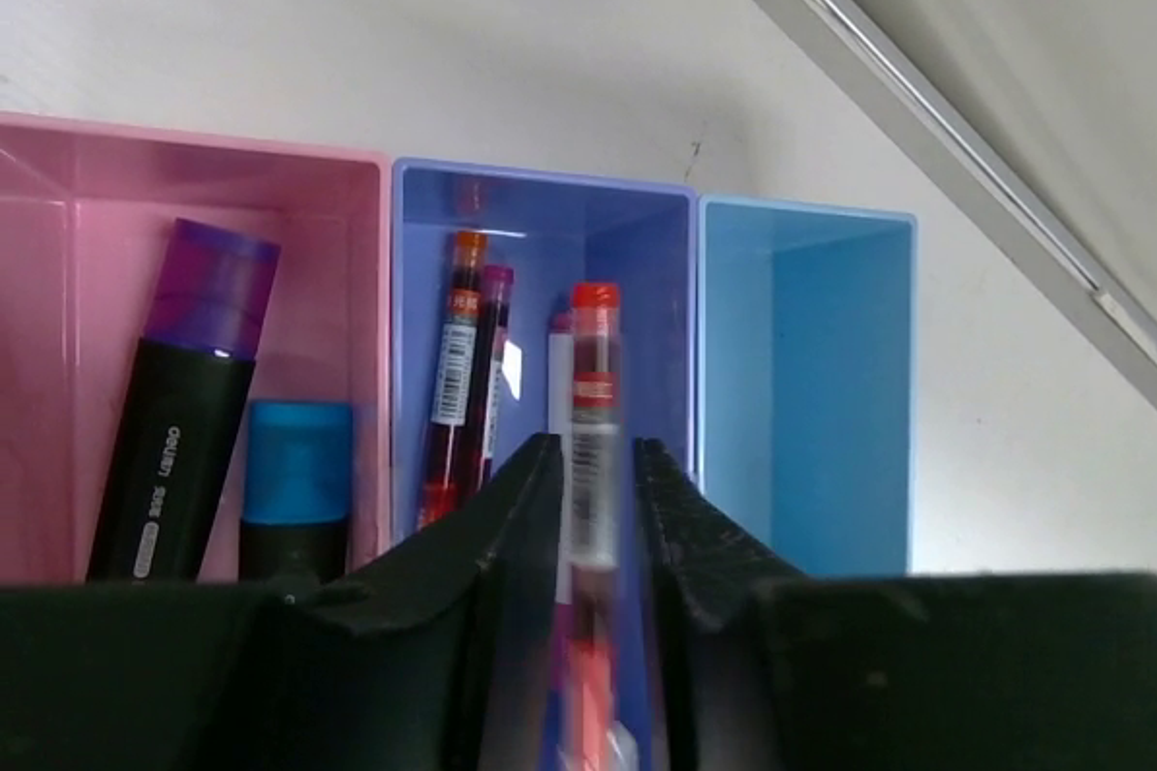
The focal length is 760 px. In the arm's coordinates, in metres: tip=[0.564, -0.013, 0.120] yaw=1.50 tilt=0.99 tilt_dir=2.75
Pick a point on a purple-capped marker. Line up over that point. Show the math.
Purple-capped marker: pixel (194, 394)
Where the gripper would land: (483, 430)
Offset right in the picture: about -0.076 m
Offset up in the picture: about 0.012 m
Picture right, in the arm's axes = (cos(yaw), sin(yaw)) = (cos(1.50), sin(1.50)) = (0.071, 0.997)
Picture up, in the arm's axes = (-sin(yaw), cos(yaw)) = (-0.997, 0.071)
Move = offset right * picture right + offset up * picture up = -0.076 * (0.071, 0.997) + 0.012 * (-0.997, 0.071) = (-0.017, -0.075) m
Target = tip + move = (0.564, -0.013) + (-0.017, -0.075) = (0.547, -0.088) m
Distance to move = sqrt((-0.017)^2 + (-0.075)^2) = 0.077 m
Lined up before moving (within 0.02 m)? 0.077 >= 0.02, so no
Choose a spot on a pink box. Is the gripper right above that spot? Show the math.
Pink box: pixel (78, 279)
Where the gripper would land: (483, 430)
Offset right in the picture: about -0.104 m
Offset up in the picture: about 0.042 m
Picture right, in the arm's axes = (cos(yaw), sin(yaw)) = (cos(1.50), sin(1.50)) = (0.071, 0.997)
Picture up, in the arm's axes = (-sin(yaw), cos(yaw)) = (-0.997, 0.071)
Move = offset right * picture right + offset up * picture up = -0.104 * (0.071, 0.997) + 0.042 * (-0.997, 0.071) = (-0.049, -0.101) m
Target = tip + move = (0.564, -0.013) + (-0.049, -0.101) = (0.515, -0.114) m
Distance to move = sqrt((-0.049)^2 + (-0.101)^2) = 0.112 m
Lined up (within 0.02 m)? 0.112 >= 0.02, so no
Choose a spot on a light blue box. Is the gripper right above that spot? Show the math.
Light blue box: pixel (834, 394)
Where the gripper would land: (483, 430)
Offset right in the picture: about 0.111 m
Offset up in the picture: about 0.010 m
Picture right, in the arm's axes = (cos(yaw), sin(yaw)) = (cos(1.50), sin(1.50)) = (0.071, 0.997)
Picture up, in the arm's axes = (-sin(yaw), cos(yaw)) = (-0.997, 0.071)
Move = offset right * picture right + offset up * picture up = 0.111 * (0.071, 0.997) + 0.010 * (-0.997, 0.071) = (-0.002, 0.111) m
Target = tip + move = (0.564, -0.013) + (-0.002, 0.111) = (0.562, 0.098) m
Distance to move = sqrt((-0.002)^2 + 0.111^2) = 0.111 m
Lined up (within 0.02 m)? 0.111 >= 0.02, so no
